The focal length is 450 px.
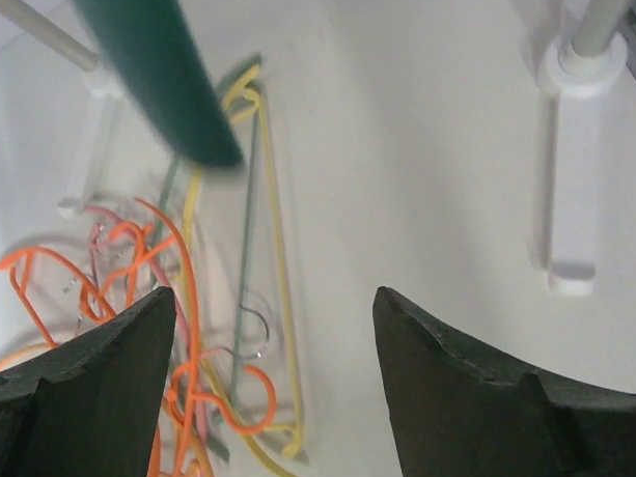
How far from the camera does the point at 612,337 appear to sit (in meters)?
0.353

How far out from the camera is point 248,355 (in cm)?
43.8

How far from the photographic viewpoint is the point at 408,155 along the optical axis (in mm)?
421

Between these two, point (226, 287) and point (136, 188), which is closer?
point (226, 287)

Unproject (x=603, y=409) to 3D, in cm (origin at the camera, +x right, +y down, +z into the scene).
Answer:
(2.9, 1.7, 4.8)

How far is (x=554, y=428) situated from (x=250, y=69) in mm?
479

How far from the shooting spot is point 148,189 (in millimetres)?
508

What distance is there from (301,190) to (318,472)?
10.40 inches

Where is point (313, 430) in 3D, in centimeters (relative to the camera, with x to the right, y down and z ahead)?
(-0.5, 17.6, 40.8)

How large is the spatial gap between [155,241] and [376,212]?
249 millimetres

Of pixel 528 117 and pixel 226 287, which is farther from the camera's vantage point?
pixel 226 287

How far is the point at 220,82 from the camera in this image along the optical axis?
49.9cm

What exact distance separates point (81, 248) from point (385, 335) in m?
0.502

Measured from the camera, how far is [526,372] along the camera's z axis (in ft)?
0.273

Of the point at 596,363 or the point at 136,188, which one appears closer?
the point at 596,363

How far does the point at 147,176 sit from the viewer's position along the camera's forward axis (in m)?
0.511

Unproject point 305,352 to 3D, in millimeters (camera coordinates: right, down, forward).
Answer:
(-13, 107, 421)

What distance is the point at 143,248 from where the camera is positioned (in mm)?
467

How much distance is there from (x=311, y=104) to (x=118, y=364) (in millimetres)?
406

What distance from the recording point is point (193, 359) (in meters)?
0.417

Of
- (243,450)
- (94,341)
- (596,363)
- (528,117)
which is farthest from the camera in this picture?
(243,450)

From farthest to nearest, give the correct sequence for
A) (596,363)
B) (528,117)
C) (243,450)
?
(243,450)
(528,117)
(596,363)

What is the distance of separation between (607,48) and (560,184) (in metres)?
0.101
